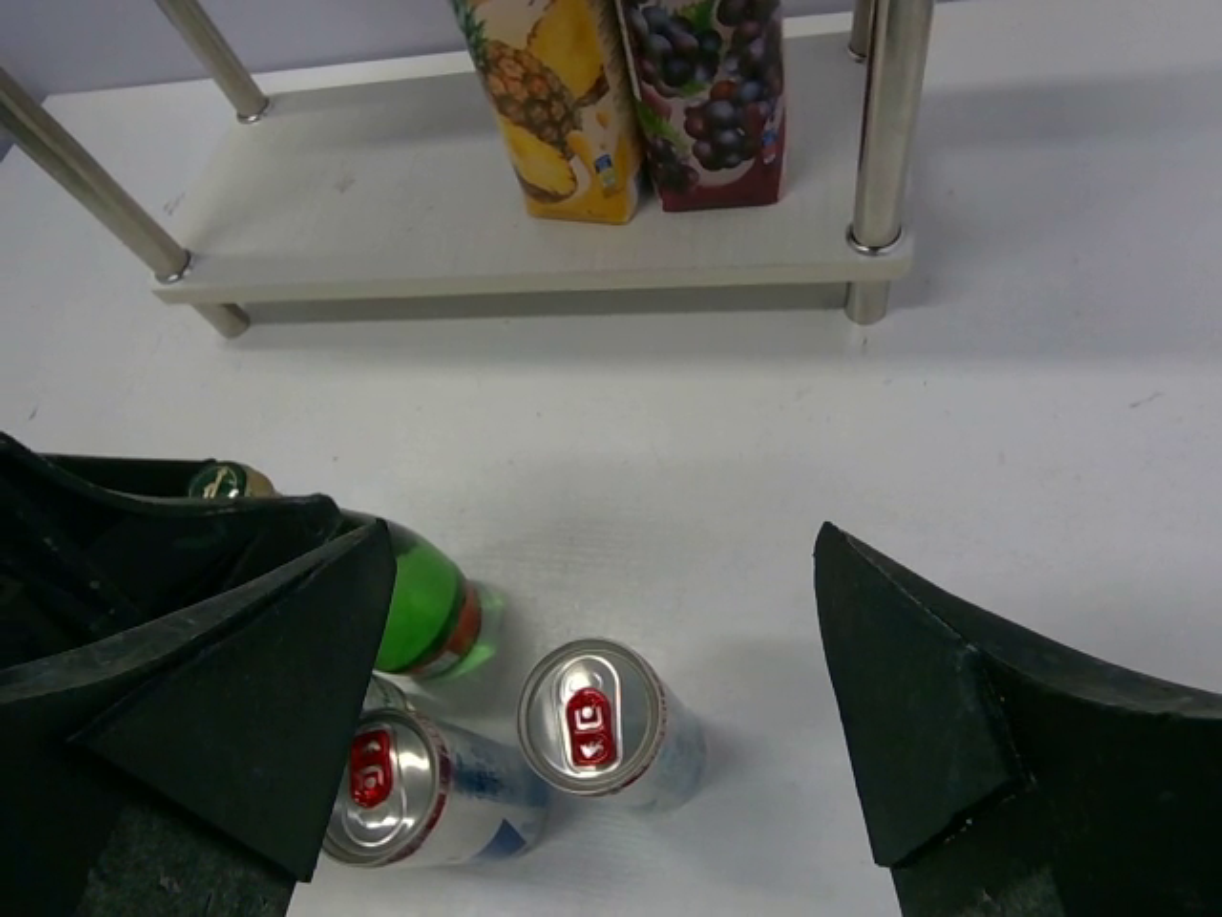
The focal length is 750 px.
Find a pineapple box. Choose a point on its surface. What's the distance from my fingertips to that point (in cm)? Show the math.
Where the fingertips would meet: at (599, 549), depth ~ 14.9 cm
Pineapple box: at (552, 96), depth ~ 37.3 cm
Forward = object depth - fingertip depth = 37.3 - 14.9 = 22.4 cm
Right of the fingertips ~ -3.2 cm
Down from the fingertips ~ -19.8 cm
Total distance = sqrt(forward**2 + right**2 + down**2) = sqrt(22.4**2 + (-3.2)**2 + (-19.8)**2) = 30.1 cm
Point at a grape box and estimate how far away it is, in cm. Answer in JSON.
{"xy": [713, 96], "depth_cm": 36.8}
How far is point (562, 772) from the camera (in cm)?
25.0
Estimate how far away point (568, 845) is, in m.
0.36
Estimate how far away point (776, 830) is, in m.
0.34
